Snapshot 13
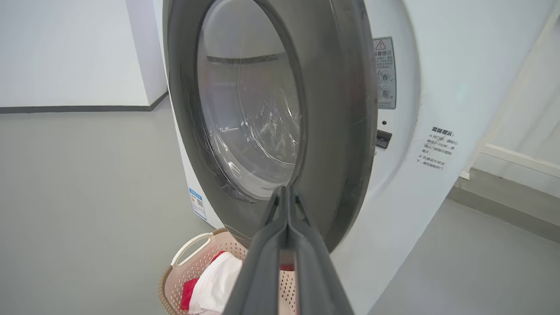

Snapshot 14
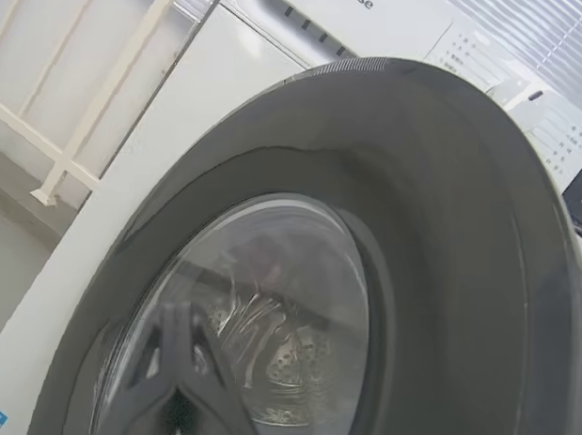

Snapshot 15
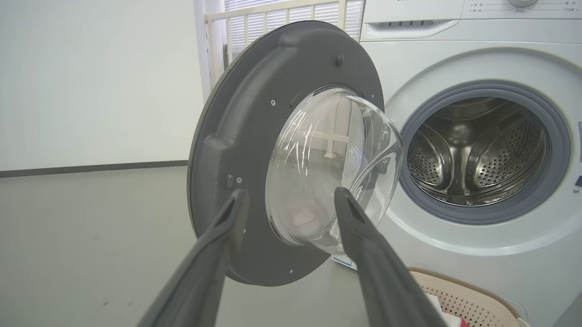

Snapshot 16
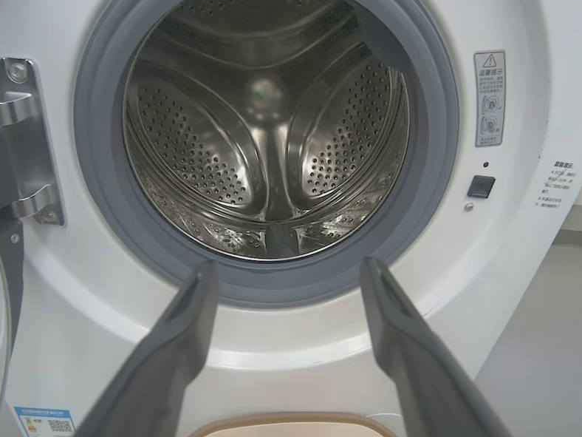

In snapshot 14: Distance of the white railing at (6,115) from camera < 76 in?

yes

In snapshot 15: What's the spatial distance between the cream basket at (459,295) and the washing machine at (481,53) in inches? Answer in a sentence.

The washing machine at (481,53) lies at a distance from the cream basket at (459,295) of about 24.3 in.

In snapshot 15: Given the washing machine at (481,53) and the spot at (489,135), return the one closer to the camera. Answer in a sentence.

Of the washing machine at (481,53) and the spot at (489,135), the one in front from the camera's view is the washing machine at (481,53).

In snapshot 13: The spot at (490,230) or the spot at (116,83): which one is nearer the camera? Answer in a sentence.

From the camera's viewpoint, the closer of the spot at (490,230) and the spot at (116,83) is the spot at (490,230).

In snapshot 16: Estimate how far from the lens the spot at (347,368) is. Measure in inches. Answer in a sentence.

The z-distance from the camera to the spot at (347,368) is 17.4 in.

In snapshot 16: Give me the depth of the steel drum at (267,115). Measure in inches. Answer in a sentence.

The steel drum at (267,115) appears at a camera distance of 26.9 in.

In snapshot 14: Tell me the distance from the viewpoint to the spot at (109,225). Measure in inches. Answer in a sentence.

The distance from the camera to the spot at (109,225) is 20.7 in.

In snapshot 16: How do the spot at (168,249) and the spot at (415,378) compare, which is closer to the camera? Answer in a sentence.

Of the spot at (168,249) and the spot at (415,378), nearest the camera position is the spot at (415,378).

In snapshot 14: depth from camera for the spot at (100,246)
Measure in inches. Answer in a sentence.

From the lens, the spot at (100,246) is about 20.8 in away.

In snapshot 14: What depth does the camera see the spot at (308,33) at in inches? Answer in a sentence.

Measured from the camera, the spot at (308,33) is 21.1 in away.

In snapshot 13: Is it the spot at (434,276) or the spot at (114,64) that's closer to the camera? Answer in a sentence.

For the spot at (434,276) versus the spot at (114,64), closer to the camera is the spot at (434,276).

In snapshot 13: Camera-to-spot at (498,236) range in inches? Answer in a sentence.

The estimated depth of the spot at (498,236) from the camera is 30.7 in.

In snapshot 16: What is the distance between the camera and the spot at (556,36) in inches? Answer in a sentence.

The range from the camera to the spot at (556,36) is 11.3 in.

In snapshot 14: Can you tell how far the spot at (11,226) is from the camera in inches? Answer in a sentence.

The range from the camera to the spot at (11,226) is 52.7 in.

